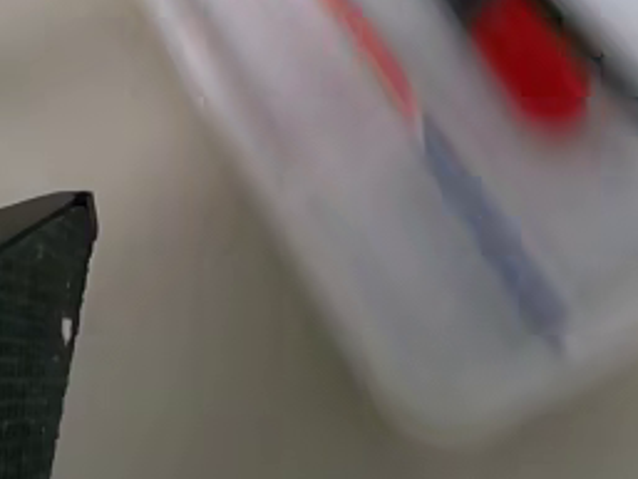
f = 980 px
In the real scene, the spot at (13, 368) and the spot at (507, 11) are separated by 18.4 centimetres, point to point.
In terms of distance to the camera, between the spot at (512, 189) and the spot at (35, 204) the larger belongs to the spot at (512, 189).
Along the camera's viewing axis, the spot at (507, 11) is 23.6 centimetres out.
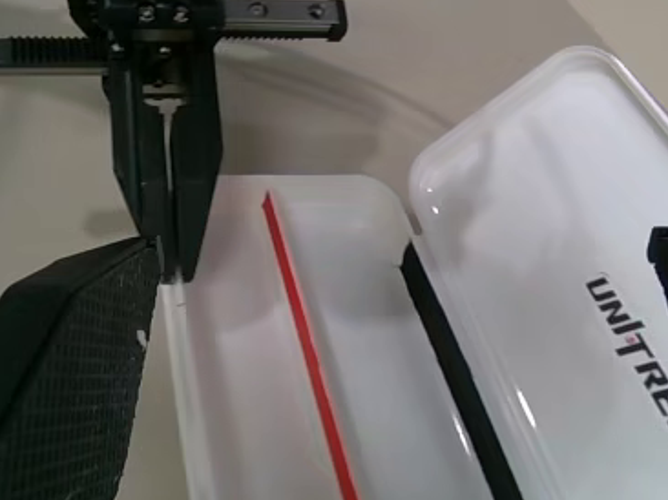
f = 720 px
In the real scene, the spot at (457, 227) and the spot at (451, 196) are separated by 1.2 centimetres, point to point.
In terms of distance to the camera, between the spot at (457, 227) and the spot at (33, 347) the larger belongs to the spot at (457, 227).
Along the camera's viewing axis, the spot at (0, 130) is 28.6 centimetres out.
